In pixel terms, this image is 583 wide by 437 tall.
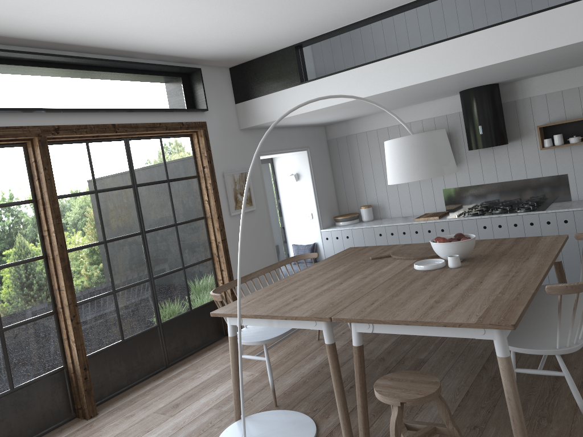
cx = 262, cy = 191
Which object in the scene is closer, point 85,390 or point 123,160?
point 85,390

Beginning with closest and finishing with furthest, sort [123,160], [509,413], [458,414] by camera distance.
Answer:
[509,413], [458,414], [123,160]

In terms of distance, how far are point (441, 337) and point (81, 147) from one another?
3410mm

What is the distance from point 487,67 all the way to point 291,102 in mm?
1873

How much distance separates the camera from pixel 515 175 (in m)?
5.74

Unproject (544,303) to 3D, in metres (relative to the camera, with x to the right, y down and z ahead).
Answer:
(1.83, 0.73, 3.26)

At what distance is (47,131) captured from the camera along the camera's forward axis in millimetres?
3813

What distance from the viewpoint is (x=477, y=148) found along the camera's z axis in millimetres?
5556

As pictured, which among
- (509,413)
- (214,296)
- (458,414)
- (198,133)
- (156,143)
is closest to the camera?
(509,413)

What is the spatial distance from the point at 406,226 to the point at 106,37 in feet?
13.0

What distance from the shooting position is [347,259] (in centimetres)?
439

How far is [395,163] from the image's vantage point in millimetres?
3236

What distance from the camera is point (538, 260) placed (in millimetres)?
3232

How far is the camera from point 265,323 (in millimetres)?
3173

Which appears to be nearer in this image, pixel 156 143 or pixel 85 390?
pixel 85 390

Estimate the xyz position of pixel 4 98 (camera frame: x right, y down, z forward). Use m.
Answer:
(-1.91, -0.69, 3.72)

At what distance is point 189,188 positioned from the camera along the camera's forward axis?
5114mm

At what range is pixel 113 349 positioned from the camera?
4.20 metres

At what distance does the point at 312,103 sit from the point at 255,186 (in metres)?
1.23

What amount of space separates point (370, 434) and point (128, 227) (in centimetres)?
263

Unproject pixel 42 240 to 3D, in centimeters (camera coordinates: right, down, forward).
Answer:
(-167, 37, 383)

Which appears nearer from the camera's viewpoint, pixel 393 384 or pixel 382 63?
pixel 393 384

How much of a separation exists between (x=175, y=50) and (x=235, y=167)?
1467mm
